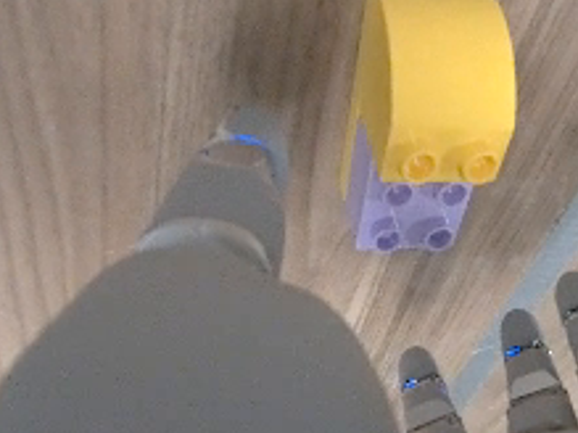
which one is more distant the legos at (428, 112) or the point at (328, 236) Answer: Comparing the legos at (428, 112) with the point at (328, 236), the object at greater depth is the point at (328, 236).
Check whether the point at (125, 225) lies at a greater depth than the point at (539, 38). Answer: yep
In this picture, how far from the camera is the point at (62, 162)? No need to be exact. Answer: The z-distance from the camera to the point at (62, 162) is 18 centimetres.
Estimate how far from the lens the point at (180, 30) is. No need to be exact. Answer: The point at (180, 30) has a depth from the camera of 16 centimetres.
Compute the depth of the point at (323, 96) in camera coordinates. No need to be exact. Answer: Along the camera's viewing axis, the point at (323, 96) is 17 centimetres out.
